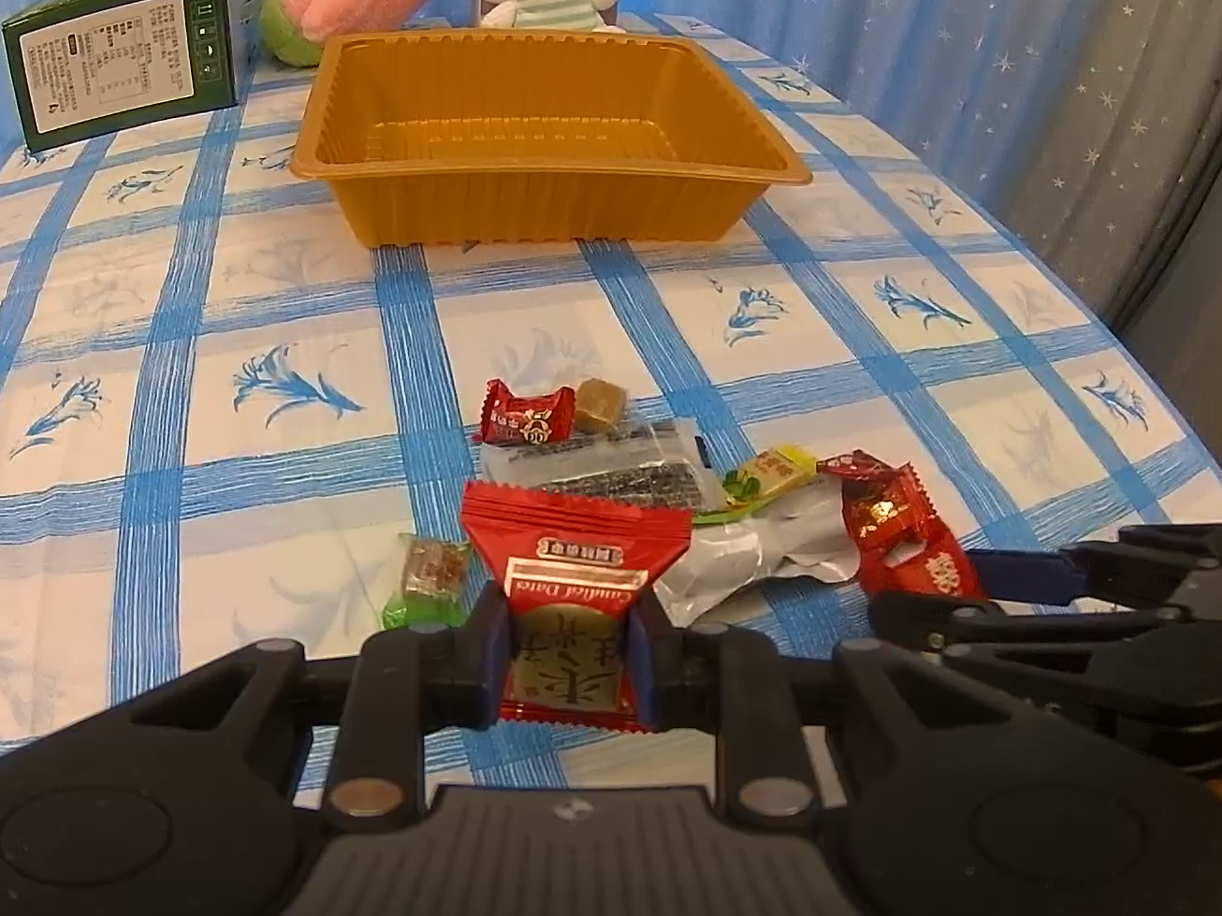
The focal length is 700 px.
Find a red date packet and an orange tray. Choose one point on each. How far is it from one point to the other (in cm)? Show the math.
Red date packet: at (573, 560), depth ~ 14.6 cm
Orange tray: at (438, 138), depth ~ 45.6 cm
Difference in the image plane ~ 25.1 cm
Depth difference = 45.6 - 14.6 = 31.0 cm
Distance = sqrt(difference in the image plane**2 + depth difference**2) = sqrt(25.1**2 + 31.0**2) = 39.9 cm
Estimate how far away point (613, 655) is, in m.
0.141
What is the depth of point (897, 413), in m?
0.324
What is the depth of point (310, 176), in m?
0.294
